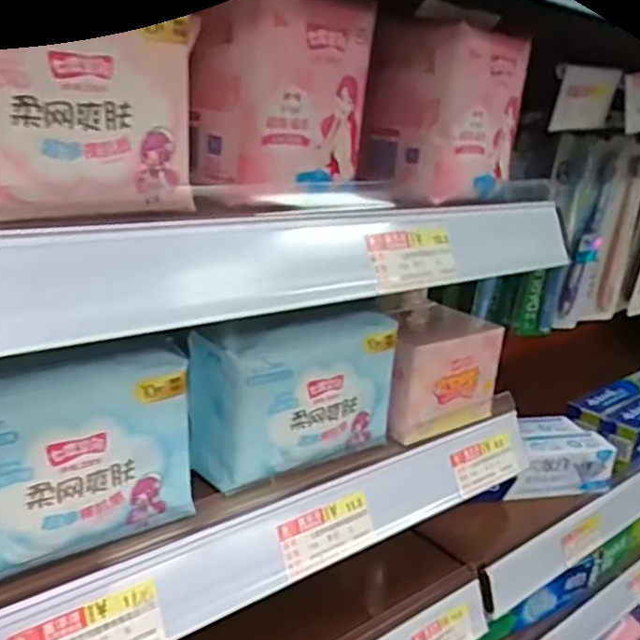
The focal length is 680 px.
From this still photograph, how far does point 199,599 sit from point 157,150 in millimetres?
208

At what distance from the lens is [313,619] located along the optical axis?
2.432 ft

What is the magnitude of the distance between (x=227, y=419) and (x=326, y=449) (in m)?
0.068

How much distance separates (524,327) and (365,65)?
0.439m

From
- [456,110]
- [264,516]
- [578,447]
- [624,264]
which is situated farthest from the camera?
[624,264]

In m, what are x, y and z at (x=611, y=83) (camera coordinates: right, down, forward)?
(0.212, -0.172, 0.498)

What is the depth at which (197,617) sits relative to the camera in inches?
12.60

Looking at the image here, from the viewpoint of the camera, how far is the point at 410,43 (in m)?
0.392

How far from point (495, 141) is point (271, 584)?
0.289 meters

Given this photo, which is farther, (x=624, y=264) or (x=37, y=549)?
(x=624, y=264)

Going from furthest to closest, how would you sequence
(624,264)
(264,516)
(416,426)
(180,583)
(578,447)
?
(624,264) > (578,447) > (416,426) > (264,516) > (180,583)

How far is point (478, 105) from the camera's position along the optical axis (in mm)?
394

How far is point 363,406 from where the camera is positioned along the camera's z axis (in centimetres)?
39.5

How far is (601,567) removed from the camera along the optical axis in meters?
0.784

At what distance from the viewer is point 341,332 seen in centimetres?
37.5

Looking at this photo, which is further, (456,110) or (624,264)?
(624,264)

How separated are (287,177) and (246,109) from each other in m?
0.038

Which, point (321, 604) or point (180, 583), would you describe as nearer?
point (180, 583)

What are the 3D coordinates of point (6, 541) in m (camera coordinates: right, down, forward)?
(-0.126, 0.089, 0.271)

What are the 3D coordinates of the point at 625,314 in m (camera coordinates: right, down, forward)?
(0.396, -0.007, 0.884)

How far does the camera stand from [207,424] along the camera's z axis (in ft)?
1.184

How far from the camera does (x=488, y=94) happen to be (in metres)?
0.395

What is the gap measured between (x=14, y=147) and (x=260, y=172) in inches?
4.74
